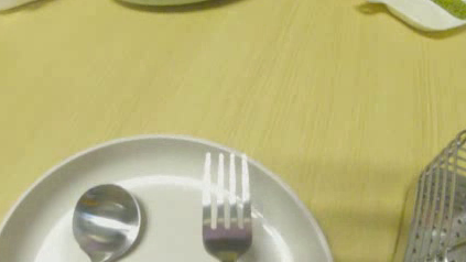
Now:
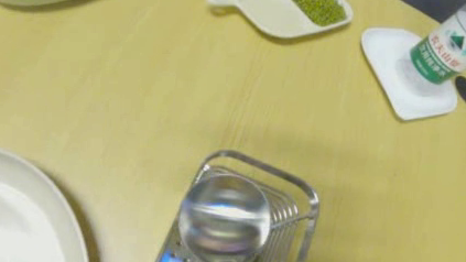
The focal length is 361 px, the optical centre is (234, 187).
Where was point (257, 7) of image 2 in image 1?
[402, 3]
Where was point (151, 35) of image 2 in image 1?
[314, 30]
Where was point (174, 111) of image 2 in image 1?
[368, 100]
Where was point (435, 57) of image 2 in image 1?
out of view
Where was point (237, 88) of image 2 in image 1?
[416, 77]
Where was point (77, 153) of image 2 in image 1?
[275, 147]
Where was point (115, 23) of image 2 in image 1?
[271, 20]
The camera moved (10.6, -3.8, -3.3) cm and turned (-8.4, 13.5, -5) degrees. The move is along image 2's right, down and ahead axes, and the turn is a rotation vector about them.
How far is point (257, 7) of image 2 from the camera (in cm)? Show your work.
In image 1: (402, 3)
Lens distortion: too large to triangulate
Depth ≈ 35.9 cm
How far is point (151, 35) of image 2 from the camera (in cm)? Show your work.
In image 1: (314, 30)
Lens distortion: too large to triangulate
Depth ≈ 33.0 cm
